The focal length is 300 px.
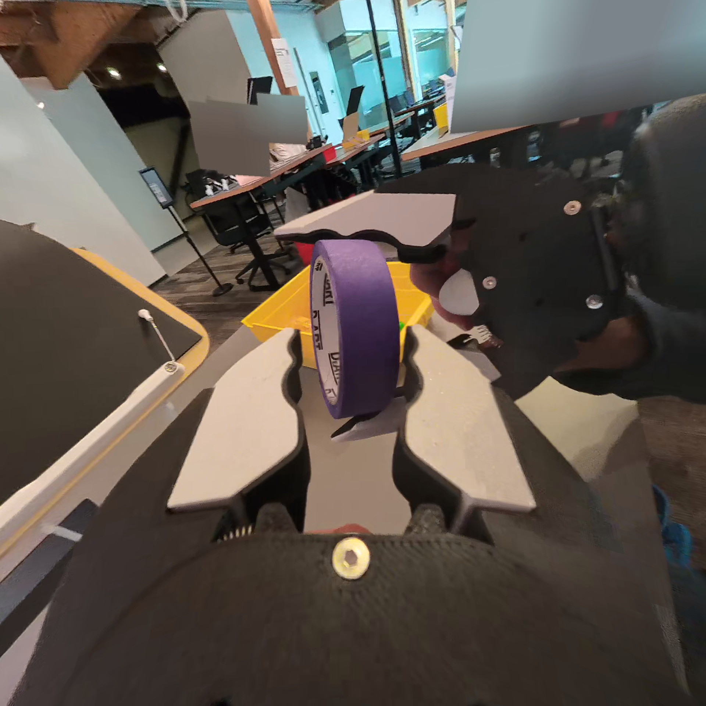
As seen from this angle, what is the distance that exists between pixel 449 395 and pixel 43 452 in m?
0.361

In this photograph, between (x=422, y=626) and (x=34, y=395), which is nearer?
(x=422, y=626)

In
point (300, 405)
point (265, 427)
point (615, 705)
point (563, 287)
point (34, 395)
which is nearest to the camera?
point (615, 705)

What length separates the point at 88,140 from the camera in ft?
15.202

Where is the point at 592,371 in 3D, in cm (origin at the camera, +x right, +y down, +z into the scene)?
(16.0, 1.2, 19.8)

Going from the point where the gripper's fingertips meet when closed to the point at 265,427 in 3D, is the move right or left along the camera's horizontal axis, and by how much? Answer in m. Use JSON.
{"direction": "left", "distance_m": 0.023}

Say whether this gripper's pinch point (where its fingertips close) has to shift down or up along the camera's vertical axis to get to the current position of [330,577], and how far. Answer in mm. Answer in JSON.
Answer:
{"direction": "down", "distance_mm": 46}

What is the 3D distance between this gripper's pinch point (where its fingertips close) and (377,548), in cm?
10.2

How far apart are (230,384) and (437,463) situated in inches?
2.54

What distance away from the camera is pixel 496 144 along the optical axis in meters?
1.352

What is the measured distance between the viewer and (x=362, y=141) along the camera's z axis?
11.011 ft

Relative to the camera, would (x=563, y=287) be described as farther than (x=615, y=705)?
Yes

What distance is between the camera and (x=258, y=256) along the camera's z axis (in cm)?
256.4

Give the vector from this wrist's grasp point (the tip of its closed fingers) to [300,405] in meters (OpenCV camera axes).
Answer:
(-0.084, 0.095, 0.337)

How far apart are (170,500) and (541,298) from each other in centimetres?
15.0

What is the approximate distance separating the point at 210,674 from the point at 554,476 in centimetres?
7.0

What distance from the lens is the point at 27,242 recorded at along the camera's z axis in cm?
35.8

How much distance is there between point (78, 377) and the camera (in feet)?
0.999

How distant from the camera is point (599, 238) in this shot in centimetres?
12.2

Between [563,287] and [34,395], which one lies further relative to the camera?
[34,395]

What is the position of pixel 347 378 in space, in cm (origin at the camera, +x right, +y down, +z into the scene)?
(-0.2, 1.1, 12.5)

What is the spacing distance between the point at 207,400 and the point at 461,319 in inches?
6.12

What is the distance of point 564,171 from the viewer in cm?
218.3

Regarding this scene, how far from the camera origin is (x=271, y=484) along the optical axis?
6.6 centimetres

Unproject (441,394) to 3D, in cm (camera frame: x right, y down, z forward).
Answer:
(2.6, 1.2, 8.8)

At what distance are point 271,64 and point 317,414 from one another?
4.835 m

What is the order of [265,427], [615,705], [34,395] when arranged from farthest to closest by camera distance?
[34,395] > [265,427] > [615,705]
